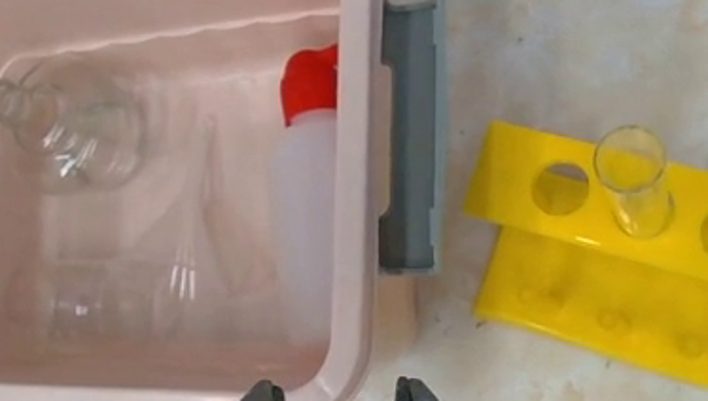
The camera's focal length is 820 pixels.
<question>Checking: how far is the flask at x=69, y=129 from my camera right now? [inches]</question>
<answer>18.6</answer>
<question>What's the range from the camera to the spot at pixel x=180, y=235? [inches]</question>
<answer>18.8</answer>
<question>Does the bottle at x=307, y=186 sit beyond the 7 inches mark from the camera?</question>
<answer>yes</answer>
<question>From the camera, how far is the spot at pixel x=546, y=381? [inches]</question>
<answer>15.3</answer>
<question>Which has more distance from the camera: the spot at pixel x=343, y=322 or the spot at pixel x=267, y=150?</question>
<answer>spot at pixel x=267, y=150</answer>
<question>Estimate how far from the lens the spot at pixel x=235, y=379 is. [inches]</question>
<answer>13.0</answer>
